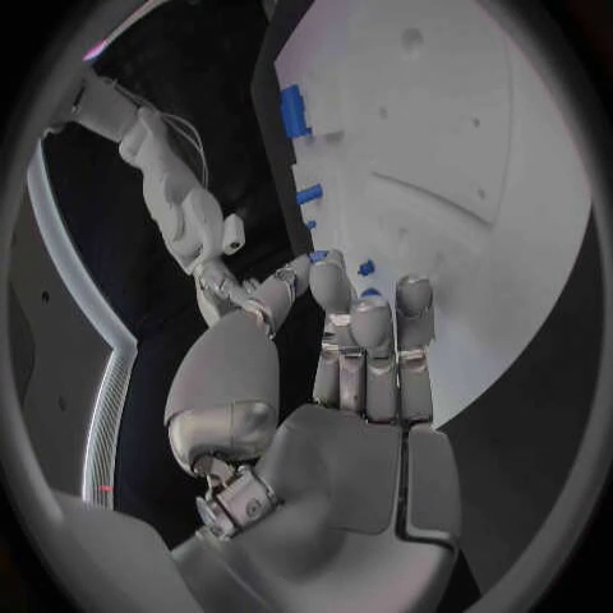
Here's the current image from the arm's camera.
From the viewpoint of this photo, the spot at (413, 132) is 3.1 inches away.
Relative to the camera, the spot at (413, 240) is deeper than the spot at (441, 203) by 1.3 inches.
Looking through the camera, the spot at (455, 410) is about 5.4 inches away.
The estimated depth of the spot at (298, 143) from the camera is 10.1 inches.
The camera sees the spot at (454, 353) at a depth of 4.8 inches.
